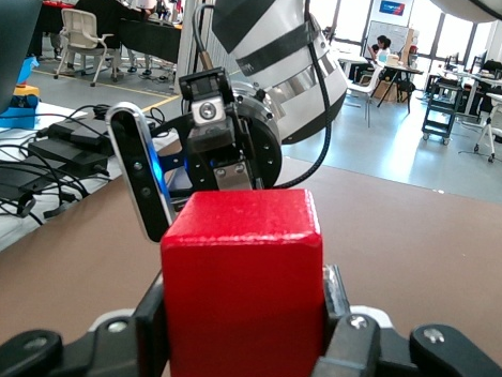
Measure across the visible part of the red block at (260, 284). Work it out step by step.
Actual size: about 4.8 cm
Edges: (165, 288), (322, 283)
Size in pixels = sqrt((322 - 165)^2 + (288 - 283)^2) = 157 px
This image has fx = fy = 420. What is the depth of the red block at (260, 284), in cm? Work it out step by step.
Distance from the camera = focal length * actual size / size in pixels = 420 * 4.8 / 157 = 12.8 cm
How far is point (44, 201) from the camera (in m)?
0.815
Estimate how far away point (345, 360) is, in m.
0.096
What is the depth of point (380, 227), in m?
0.978
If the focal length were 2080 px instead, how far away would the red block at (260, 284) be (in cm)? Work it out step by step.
Distance from the camera = focal length * actual size / size in pixels = 2080 * 4.8 / 157 = 63.6 cm
